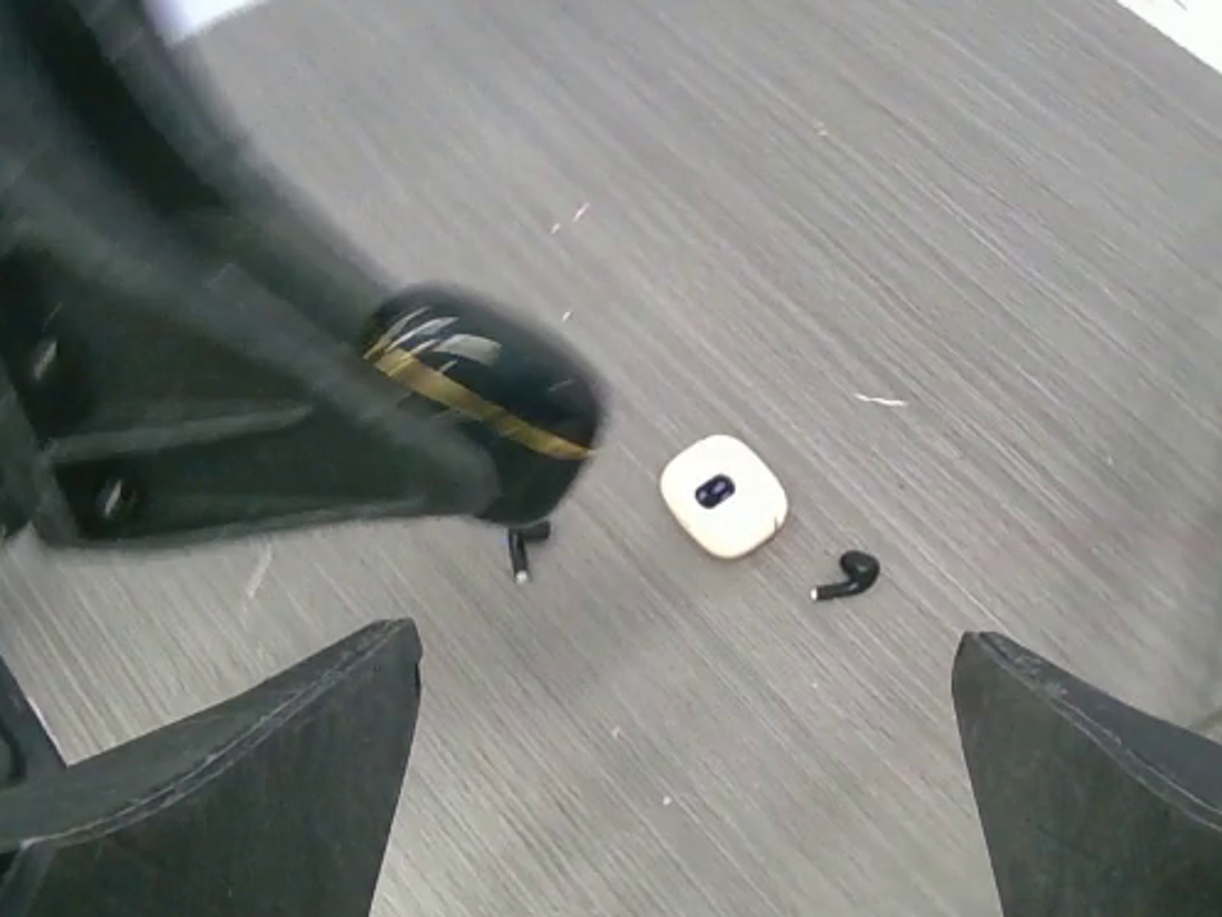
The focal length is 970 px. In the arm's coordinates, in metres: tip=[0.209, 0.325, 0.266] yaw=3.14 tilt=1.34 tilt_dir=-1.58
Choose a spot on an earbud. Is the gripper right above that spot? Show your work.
Earbud: at (861, 569)
Going straight down, the gripper lands at: (676, 871)
Offset right in the image ≈ 0.078 m
Offset up in the image ≈ 0.124 m
Image right, in the arm's axes = (cos(yaw), sin(yaw)) = (cos(3.14), sin(3.14)) = (-1.000, 0.002)
Image up, in the arm's axes = (-sin(yaw), cos(yaw)) = (-0.002, -1.000)
Move = offset right · image right + offset up · image up = 0.078 · (-1.000, 0.002) + 0.124 · (-0.002, -1.000) = (-0.078, -0.124) m
Target = tip + move = (0.209, 0.325) + (-0.078, -0.124) = (0.131, 0.201) m
Length of the move = √((-0.078)² + (-0.124)²) = 0.146 m
Lined up (within 0.02 m)? 0.146 ≥ 0.02, so no
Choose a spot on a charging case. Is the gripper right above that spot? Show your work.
Charging case: at (726, 500)
Going straight down, the gripper lands at: (676, 871)
Offset right in the image ≈ 0.018 m
Offset up in the image ≈ 0.147 m
Image right, in the arm's axes = (cos(yaw), sin(yaw)) = (cos(3.14), sin(3.14)) = (-1.000, 0.002)
Image up, in the arm's axes = (-sin(yaw), cos(yaw)) = (-0.002, -1.000)
Move = offset right · image right + offset up · image up = 0.018 · (-1.000, 0.002) + 0.147 · (-0.002, -1.000) = (-0.018, -0.147) m
Target = tip + move = (0.209, 0.325) + (-0.018, -0.147) = (0.191, 0.178) m
Length of the move = √((-0.018)² + (-0.147)²) = 0.148 m
Lined up (within 0.02 m)? 0.148 ≥ 0.02, so no
